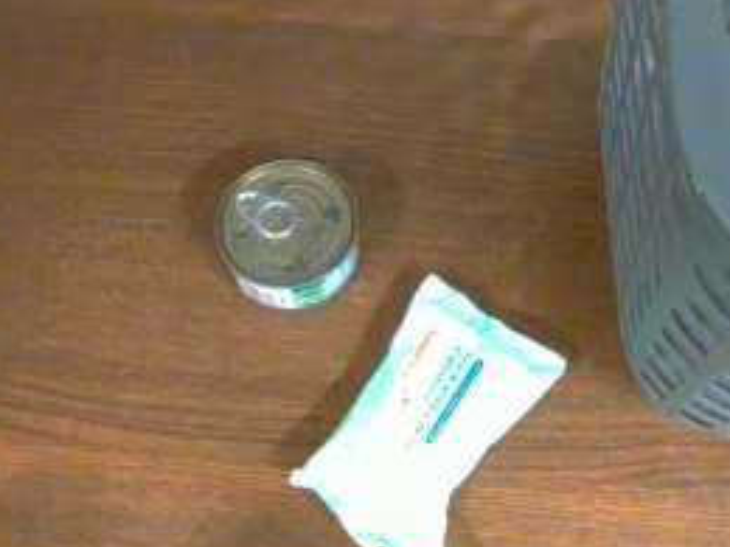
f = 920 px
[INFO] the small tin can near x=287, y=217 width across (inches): 2.9
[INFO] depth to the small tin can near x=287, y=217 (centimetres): 48.5
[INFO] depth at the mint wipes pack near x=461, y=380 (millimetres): 449
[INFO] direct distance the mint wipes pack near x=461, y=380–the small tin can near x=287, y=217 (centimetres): 12.5
